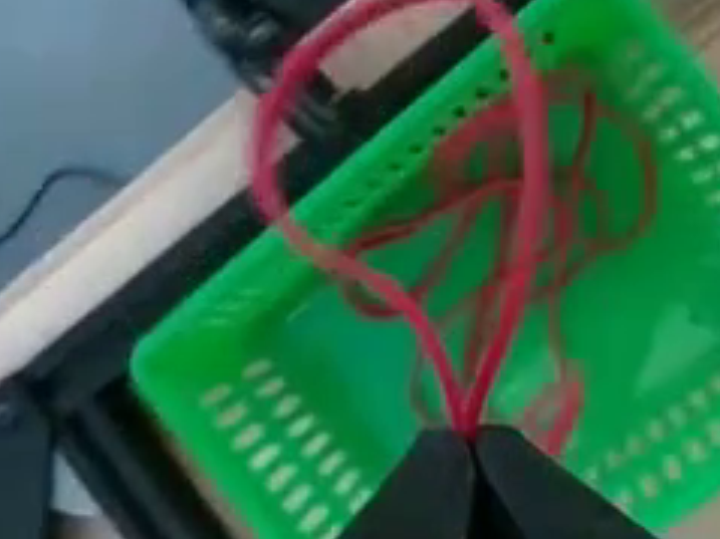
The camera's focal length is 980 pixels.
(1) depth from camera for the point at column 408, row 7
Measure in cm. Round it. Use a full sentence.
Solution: Looking through the camera, the point at column 408, row 7 is about 27 centimeters away.
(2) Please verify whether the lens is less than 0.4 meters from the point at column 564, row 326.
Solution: yes
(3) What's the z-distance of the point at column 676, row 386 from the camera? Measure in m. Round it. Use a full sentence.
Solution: Relative to the camera, the point at column 676, row 386 sits at a depth of 0.27 meters.
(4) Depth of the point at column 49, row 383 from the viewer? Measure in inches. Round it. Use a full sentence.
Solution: Looking through the camera, the point at column 49, row 383 is about 12 inches away.
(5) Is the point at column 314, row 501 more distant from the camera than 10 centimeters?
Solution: yes
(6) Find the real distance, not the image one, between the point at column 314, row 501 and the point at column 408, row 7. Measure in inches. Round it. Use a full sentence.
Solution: The segment joining the point at column 314, row 501 and the point at column 408, row 7 has a length of 5 inches.
